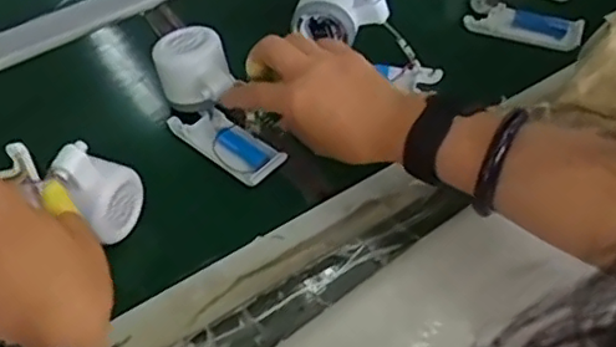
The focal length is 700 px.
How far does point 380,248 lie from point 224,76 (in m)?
0.18

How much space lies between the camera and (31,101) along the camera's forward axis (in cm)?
70.8

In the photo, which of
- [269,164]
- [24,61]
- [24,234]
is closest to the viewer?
[24,234]

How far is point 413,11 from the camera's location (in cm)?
73.9

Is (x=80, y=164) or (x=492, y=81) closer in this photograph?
(x=80, y=164)

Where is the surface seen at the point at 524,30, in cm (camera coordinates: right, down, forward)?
(20.0, -13.2, 66.3)

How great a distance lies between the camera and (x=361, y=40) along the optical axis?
0.64 metres

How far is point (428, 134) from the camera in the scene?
0.45 m

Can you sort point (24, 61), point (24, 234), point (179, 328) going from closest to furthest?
point (24, 234) < point (179, 328) < point (24, 61)

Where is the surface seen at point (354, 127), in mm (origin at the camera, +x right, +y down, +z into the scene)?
(31, -31, 480)

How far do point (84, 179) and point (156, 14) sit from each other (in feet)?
0.90

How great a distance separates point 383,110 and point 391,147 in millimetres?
26

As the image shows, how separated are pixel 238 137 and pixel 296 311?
0.518ft

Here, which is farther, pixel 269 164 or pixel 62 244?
pixel 269 164

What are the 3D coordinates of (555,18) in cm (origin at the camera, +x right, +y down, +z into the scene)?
(23.1, -14.5, 67.2)

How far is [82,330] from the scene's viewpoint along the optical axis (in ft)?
1.25

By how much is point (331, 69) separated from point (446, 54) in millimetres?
274

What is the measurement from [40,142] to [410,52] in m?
0.39

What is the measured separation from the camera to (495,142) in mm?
437

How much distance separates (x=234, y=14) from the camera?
0.72m

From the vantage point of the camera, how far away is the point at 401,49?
2.066 ft

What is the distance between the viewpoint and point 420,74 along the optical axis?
2.055 ft

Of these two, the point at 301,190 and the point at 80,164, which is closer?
the point at 80,164
